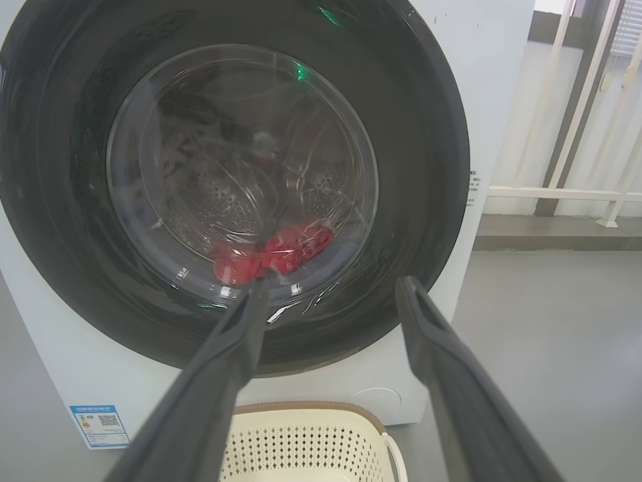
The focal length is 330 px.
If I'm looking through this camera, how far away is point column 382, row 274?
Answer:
41.0cm
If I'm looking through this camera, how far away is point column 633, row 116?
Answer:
129.0cm
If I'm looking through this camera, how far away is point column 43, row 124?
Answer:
29.3cm
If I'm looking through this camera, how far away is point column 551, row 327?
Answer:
90.9cm
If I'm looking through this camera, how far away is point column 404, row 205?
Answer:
37.3cm
